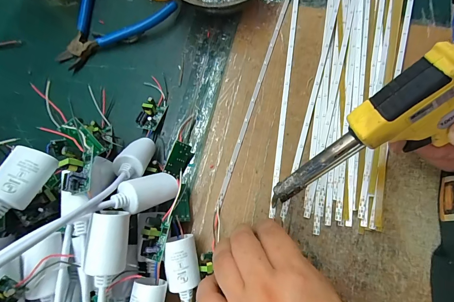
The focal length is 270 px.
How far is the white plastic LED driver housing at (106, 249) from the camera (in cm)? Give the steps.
Endpoints: (109, 211), (102, 286)
Physical span ≈ 5.4 cm
Apparent span = √((109 − 102)² + (286 − 211)²) = 75 px
Distance = focal length × physical span ÷ apparent span = 270 × 5.4 ÷ 75 = 19.4 cm
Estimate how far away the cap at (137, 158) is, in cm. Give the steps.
Endpoints: (114, 158), (152, 158)
Physical span ≈ 3.5 cm
Apparent span = 152 − 114 = 38 px
Distance = focal length × physical span ÷ apparent span = 270 × 3.5 ÷ 38 = 24.9 cm
